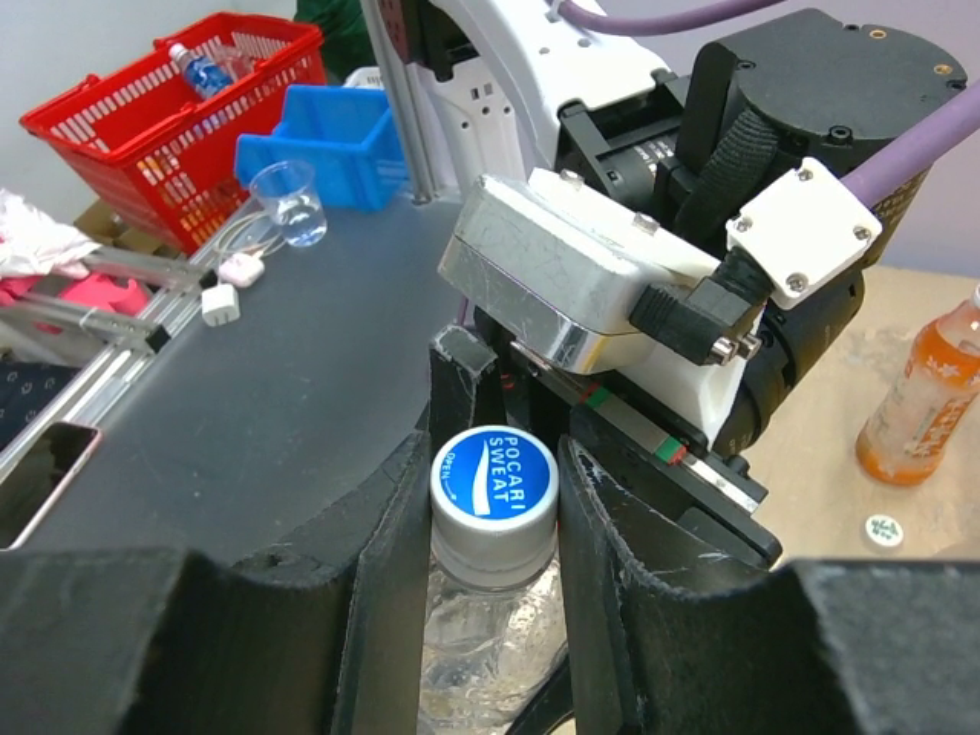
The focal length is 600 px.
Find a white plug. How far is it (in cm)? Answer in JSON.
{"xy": [219, 299], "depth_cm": 76.7}
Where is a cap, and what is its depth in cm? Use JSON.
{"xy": [495, 475], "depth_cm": 12.0}
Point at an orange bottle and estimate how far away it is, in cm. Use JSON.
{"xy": [904, 437], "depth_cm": 48.5}
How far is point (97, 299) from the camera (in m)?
0.820
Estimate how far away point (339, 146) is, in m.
0.797
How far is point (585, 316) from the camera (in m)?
0.108
